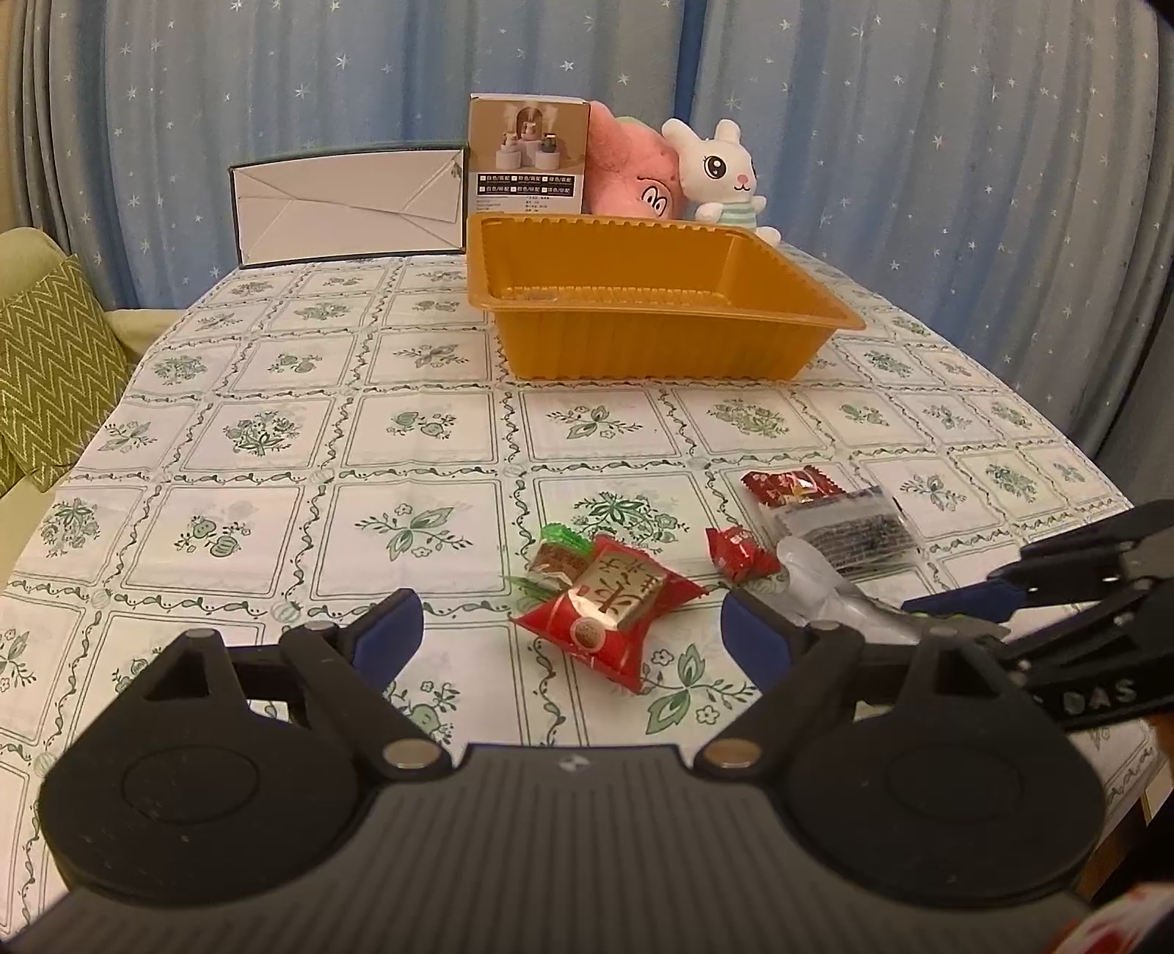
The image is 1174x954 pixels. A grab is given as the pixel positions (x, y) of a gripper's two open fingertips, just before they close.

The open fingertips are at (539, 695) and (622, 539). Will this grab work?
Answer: Yes

